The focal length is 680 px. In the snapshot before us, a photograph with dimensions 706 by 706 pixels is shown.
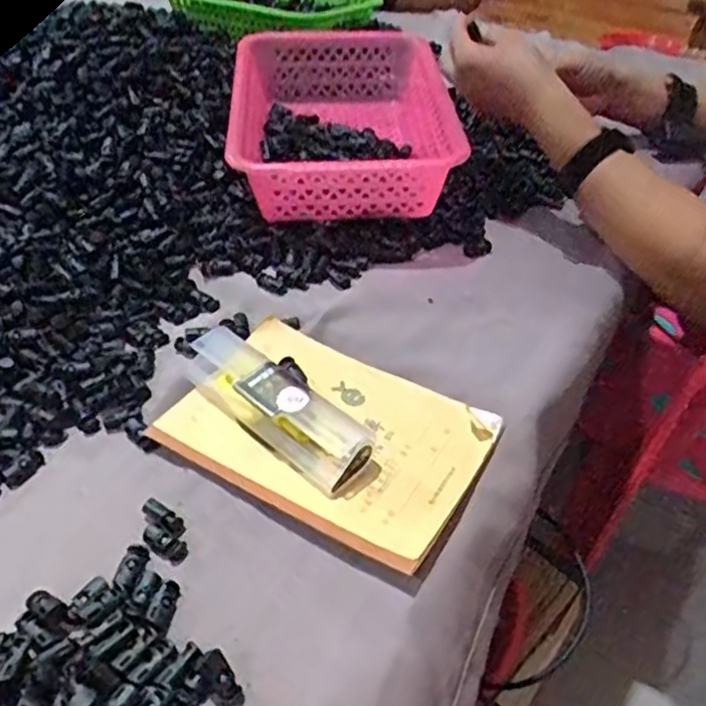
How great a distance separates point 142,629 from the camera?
0.369 metres

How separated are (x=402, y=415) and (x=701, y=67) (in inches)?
37.24

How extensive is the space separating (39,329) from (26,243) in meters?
0.100

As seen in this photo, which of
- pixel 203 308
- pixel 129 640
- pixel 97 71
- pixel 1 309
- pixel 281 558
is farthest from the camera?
pixel 97 71

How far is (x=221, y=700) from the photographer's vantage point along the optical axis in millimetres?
346

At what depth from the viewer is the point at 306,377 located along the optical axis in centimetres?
51.4

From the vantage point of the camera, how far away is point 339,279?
23.53 inches

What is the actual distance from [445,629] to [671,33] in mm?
1511

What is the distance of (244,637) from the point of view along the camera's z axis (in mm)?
378

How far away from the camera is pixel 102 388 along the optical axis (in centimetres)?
49.9

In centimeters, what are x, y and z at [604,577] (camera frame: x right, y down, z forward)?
(34.4, 30.7, 92.4)

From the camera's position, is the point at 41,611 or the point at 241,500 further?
the point at 241,500

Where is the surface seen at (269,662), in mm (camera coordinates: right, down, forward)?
(-46, 168, 367)

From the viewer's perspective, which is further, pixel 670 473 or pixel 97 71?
pixel 670 473

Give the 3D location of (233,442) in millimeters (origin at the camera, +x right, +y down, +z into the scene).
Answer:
(-83, 62, 470)

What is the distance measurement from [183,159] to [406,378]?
1.037 ft

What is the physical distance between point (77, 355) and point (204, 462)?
0.146 m

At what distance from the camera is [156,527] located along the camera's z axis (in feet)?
1.373

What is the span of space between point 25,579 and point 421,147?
528 mm

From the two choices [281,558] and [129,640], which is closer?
[129,640]

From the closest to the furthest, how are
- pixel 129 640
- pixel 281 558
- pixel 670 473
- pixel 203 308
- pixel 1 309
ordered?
pixel 129 640 < pixel 281 558 < pixel 1 309 < pixel 203 308 < pixel 670 473

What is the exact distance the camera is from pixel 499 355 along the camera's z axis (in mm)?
540

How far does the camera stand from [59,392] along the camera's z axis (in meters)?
0.491
